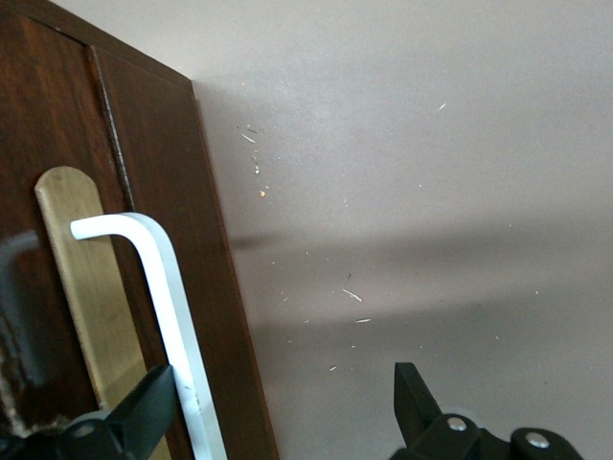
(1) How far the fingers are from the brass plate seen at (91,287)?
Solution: about 0.087 metres
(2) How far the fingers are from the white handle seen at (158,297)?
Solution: about 0.067 metres
